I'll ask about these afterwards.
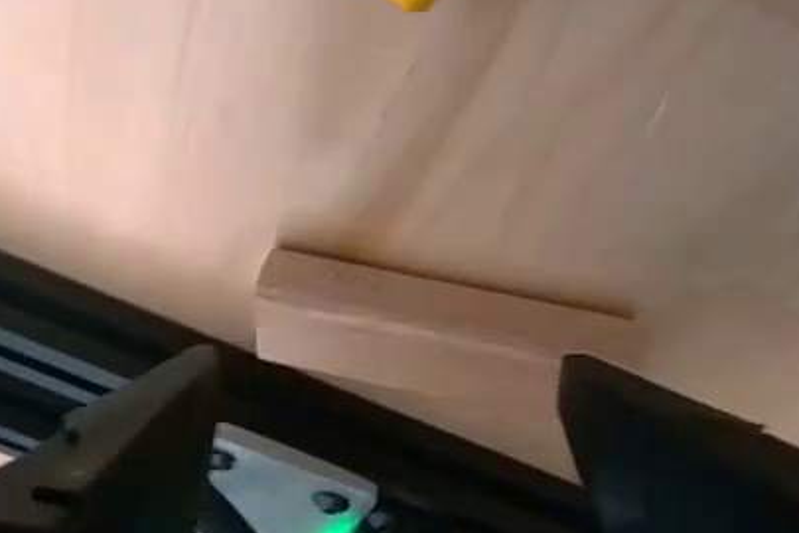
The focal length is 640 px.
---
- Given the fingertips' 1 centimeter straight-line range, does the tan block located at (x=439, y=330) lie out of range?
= yes
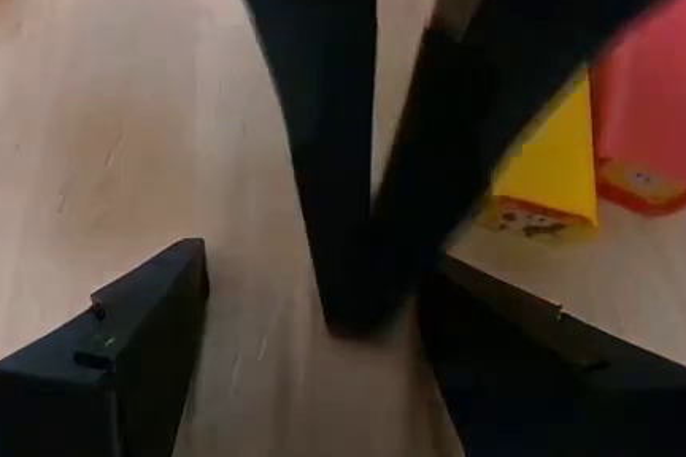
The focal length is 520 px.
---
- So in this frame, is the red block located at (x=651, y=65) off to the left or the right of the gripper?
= right
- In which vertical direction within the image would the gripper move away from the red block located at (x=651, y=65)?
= down
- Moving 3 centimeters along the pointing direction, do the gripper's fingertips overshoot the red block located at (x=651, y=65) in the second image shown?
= yes
